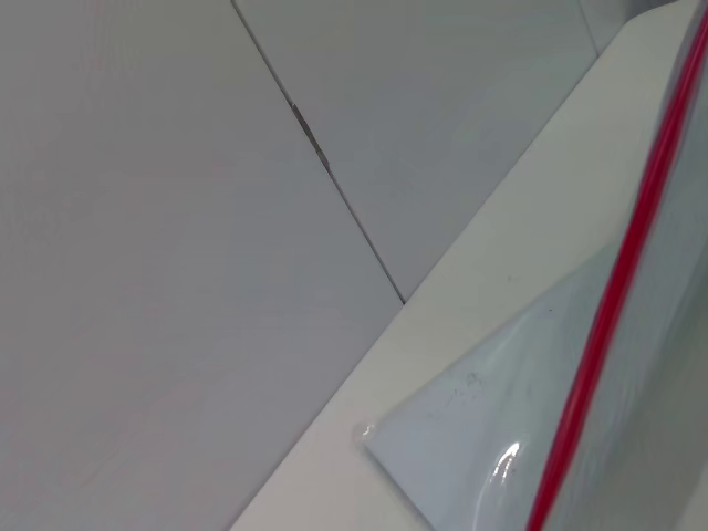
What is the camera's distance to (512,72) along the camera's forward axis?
582 mm

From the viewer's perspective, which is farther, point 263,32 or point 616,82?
point 616,82

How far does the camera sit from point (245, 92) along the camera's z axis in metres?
0.383

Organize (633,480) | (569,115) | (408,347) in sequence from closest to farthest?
(633,480) < (408,347) < (569,115)

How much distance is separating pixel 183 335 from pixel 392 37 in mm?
260

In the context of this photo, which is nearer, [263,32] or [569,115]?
[263,32]

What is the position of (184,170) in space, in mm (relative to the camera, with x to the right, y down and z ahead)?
(-85, -51, 355)

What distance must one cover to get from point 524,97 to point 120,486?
1.491 ft

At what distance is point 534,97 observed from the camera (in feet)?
1.989

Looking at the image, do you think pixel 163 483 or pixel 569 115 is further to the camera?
pixel 569 115

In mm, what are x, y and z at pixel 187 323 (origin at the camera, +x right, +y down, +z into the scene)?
(-83, 29, 354)

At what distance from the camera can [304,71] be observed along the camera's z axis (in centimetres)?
41.7

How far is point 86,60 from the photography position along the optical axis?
31.9 centimetres

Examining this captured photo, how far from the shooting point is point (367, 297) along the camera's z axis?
453 mm

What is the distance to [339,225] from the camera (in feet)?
1.420

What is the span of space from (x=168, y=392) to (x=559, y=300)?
23.6 cm

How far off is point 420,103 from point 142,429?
0.301m

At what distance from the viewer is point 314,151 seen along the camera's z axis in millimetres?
419

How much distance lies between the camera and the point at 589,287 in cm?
41.2

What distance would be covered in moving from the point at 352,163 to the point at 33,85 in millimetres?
203

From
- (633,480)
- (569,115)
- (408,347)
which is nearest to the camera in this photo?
(633,480)

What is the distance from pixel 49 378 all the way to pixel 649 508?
0.901 feet

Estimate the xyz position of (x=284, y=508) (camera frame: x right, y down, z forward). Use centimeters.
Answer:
(-3.4, 13.4, 37.9)
